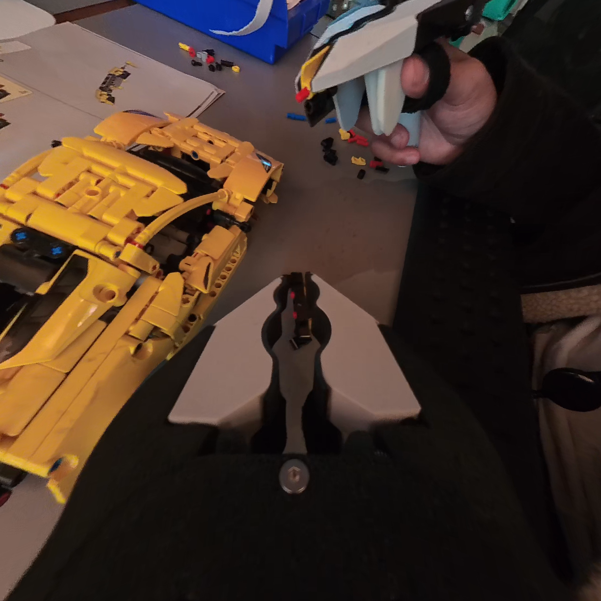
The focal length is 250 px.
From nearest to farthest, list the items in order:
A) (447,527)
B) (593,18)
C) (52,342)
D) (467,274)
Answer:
(447,527) → (52,342) → (467,274) → (593,18)

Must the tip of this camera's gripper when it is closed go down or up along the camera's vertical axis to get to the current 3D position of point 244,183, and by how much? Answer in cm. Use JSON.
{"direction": "up", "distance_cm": 6.7}

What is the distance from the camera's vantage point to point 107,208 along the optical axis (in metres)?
0.121

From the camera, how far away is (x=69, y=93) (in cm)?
23.9

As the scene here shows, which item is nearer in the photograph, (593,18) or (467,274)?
(467,274)

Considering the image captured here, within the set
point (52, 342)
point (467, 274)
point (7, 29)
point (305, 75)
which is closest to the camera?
point (52, 342)

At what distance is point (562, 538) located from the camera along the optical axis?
0.580ft

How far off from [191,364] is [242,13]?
18.08 inches

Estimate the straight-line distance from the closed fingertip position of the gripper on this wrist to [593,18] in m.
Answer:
1.249

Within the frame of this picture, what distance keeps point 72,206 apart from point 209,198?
65 mm

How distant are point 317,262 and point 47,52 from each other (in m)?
0.355

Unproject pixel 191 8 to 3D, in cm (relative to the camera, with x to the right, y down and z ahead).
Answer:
(-14.6, -39.2, 33.9)

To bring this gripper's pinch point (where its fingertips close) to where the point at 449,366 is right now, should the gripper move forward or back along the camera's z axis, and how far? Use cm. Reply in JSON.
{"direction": "forward", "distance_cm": 2.4}

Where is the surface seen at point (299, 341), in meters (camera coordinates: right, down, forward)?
(-0.001, 0.029, 0.178)

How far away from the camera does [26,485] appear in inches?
4.74

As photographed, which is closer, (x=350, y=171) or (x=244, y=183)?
(x=244, y=183)

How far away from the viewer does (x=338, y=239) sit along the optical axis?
0.782 ft

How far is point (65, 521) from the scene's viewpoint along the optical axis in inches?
1.87

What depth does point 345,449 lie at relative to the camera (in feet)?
0.189

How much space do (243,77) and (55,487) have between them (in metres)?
0.435

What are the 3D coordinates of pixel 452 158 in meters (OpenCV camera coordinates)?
(0.149, -0.139, 0.247)

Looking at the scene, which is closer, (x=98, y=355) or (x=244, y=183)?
(x=98, y=355)

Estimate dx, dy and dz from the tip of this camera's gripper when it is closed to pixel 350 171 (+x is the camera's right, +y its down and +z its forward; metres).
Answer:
(0.057, -0.135, 0.139)

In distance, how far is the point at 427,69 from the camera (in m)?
0.158

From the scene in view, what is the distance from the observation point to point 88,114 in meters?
0.232

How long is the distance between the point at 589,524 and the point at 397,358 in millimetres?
231

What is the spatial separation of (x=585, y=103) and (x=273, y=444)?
46.22 inches
